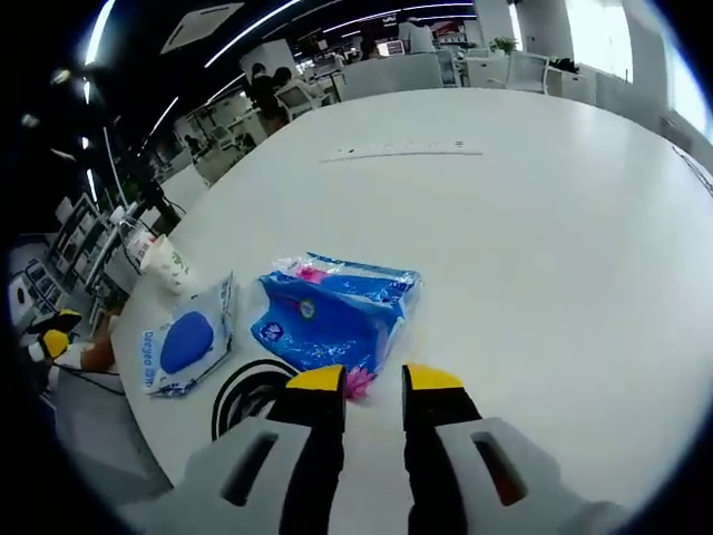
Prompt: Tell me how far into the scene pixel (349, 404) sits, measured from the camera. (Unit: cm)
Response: 15.8 centimetres.

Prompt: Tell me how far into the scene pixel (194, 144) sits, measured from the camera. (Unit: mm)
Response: Approximately 3493 millimetres.

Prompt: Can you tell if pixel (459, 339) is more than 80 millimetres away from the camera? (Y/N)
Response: Y

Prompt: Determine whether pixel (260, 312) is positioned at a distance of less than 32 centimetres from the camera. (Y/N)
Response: Y

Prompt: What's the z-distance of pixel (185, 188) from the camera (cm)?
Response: Estimated at 152.1 centimetres.

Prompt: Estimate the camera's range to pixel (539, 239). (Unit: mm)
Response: Close to 201 millimetres.

